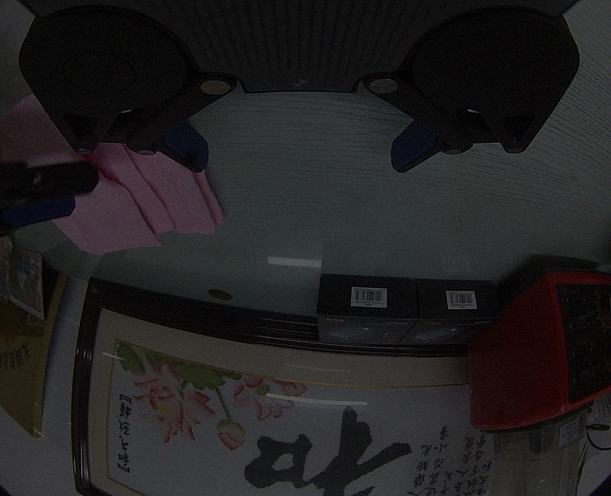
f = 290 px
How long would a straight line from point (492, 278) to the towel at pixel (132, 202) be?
approximately 14.4 in
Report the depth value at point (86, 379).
approximately 13.7 in
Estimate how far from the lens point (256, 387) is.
approximately 14.5 in
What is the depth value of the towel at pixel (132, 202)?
approximately 7.8 in
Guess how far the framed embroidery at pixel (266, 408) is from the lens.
approximately 14.0 in
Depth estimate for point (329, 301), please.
approximately 10.9 in
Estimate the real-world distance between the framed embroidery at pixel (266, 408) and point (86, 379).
approximately 12.9 in
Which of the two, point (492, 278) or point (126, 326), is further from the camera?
point (126, 326)
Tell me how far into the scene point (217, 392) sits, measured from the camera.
approximately 14.4 in
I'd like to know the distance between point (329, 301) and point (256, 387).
approximately 7.8 in
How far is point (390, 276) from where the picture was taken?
approximately 11.3 in
